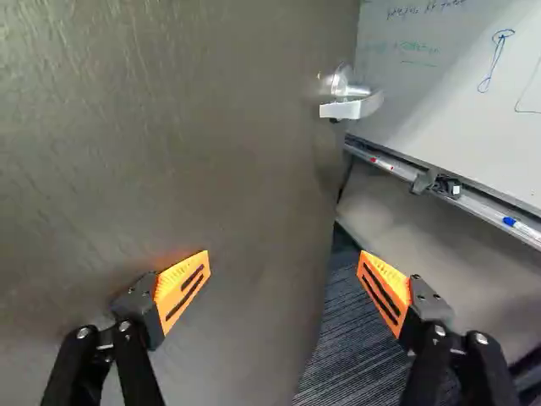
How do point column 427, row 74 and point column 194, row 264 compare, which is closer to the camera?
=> Point column 194, row 264.
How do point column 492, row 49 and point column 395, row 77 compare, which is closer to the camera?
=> Point column 492, row 49.
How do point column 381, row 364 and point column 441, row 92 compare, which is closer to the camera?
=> Point column 441, row 92.
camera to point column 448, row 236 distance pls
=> Approximately 86.9 cm.
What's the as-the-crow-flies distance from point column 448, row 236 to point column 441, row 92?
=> Approximately 58.5 cm.
